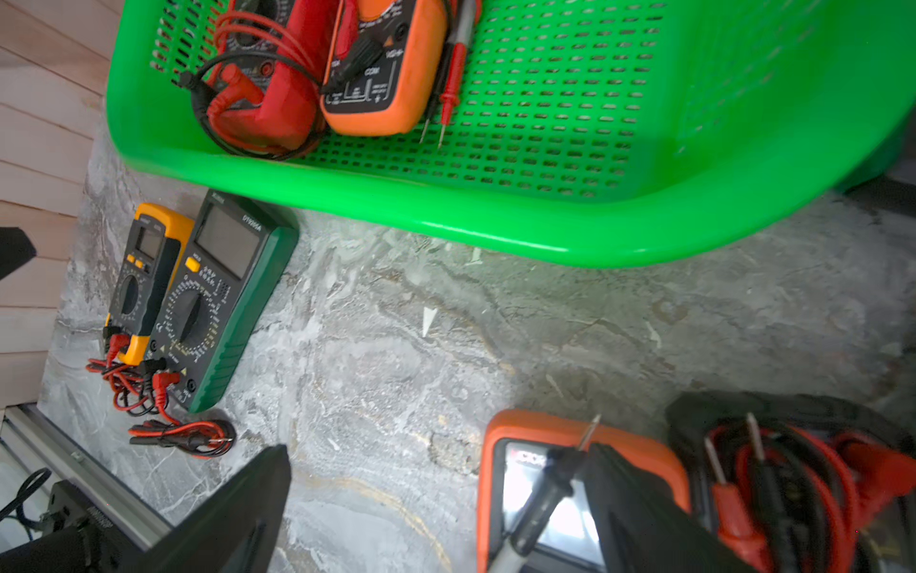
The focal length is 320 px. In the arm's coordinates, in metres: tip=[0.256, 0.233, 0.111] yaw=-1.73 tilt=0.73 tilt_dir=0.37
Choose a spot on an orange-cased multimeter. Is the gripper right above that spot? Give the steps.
Orange-cased multimeter: at (500, 431)
Where the gripper would land: (496, 417)
Error right in the picture: about 0.003 m
Error up in the picture: about -0.005 m
Picture right, in the arm's axes = (cos(yaw), sin(yaw)) = (cos(-1.73), sin(-1.73)) = (-0.159, -0.987)
Picture up, in the arm's axes = (-sin(yaw), cos(yaw)) = (0.987, -0.159)
Move = error right * picture right + error up * picture up = 0.003 * (-0.159, -0.987) + (-0.005) * (0.987, -0.159) = (-0.005, -0.002) m
New position = tip + move = (0.256, 0.233) + (-0.005, -0.002) = (0.251, 0.231) m
Distance to move = sqrt((-0.005)^2 + (-0.002)^2) = 0.005 m
Lined up (within 0.02 m)? 0.005 < 0.02, so yes
